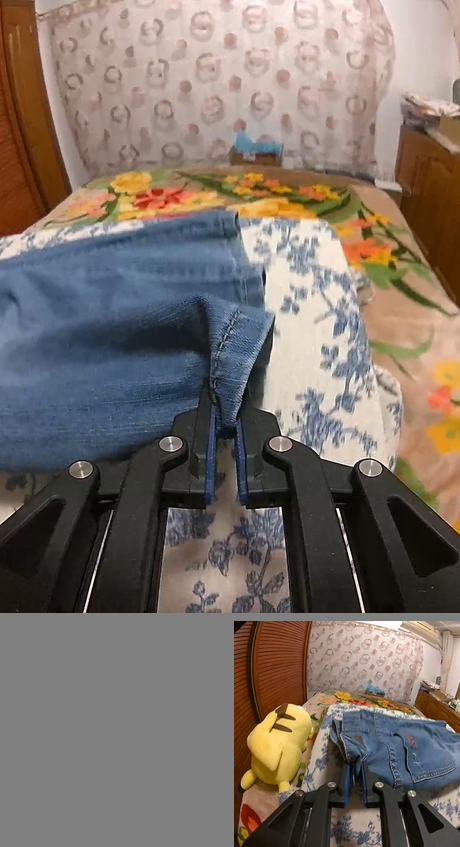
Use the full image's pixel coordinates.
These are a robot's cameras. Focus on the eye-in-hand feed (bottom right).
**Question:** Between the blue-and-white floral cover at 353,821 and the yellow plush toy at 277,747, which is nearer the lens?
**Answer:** Should be the blue-and-white floral cover.

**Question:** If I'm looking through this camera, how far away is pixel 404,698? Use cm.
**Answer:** Around 192cm.

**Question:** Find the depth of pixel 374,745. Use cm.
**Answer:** Its depth is about 18cm.

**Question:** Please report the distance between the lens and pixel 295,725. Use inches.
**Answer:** 17in or so.

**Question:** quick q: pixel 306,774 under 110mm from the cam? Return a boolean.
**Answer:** false

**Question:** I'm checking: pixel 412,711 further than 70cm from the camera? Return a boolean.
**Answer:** true

